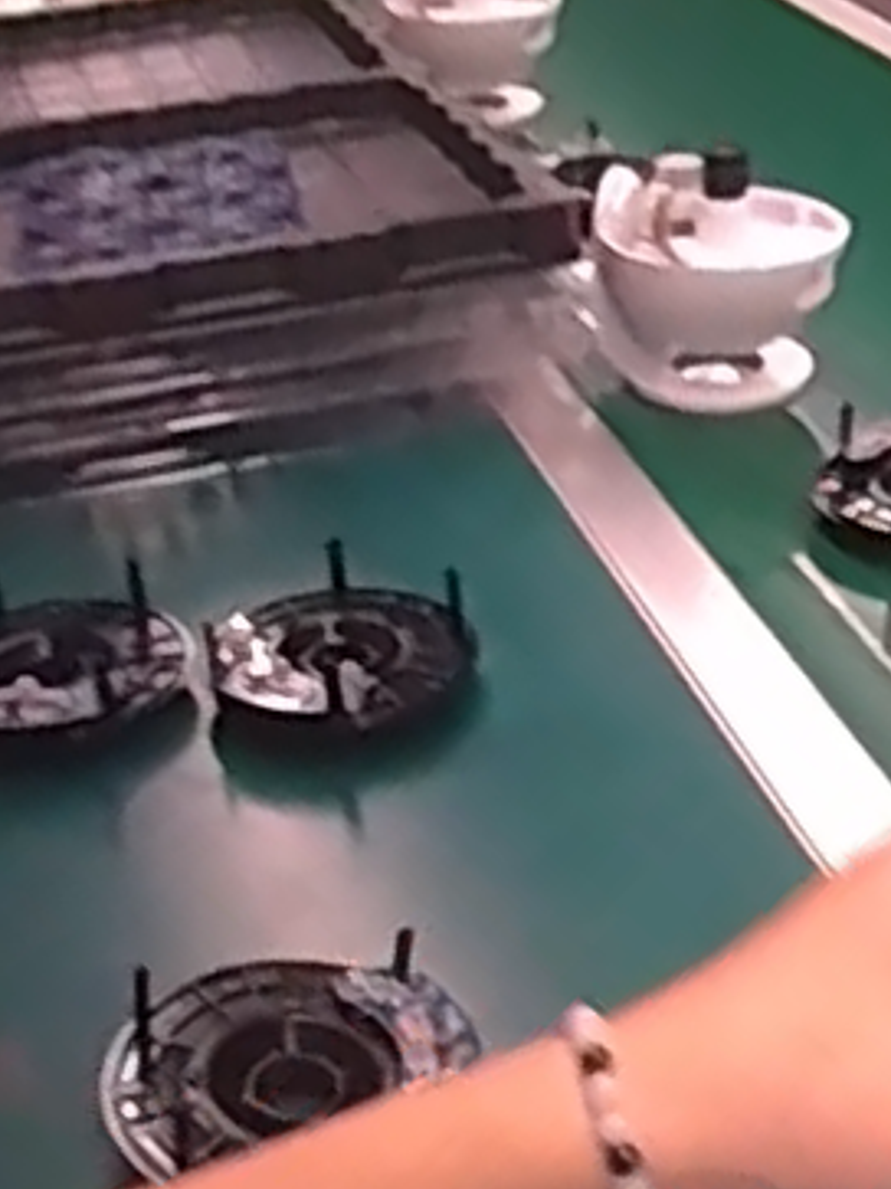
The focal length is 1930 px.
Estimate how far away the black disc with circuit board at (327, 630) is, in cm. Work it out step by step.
Opposite edges: (204, 637), (476, 639)
Actual size ~ 10.4 cm
Apparent size = sqrt((476 - 204)**2 + (639 - 637)**2) = 272 px
Distance = focal length * actual size / apparent size = 1930 * 10.4 / 272 = 73.8 cm
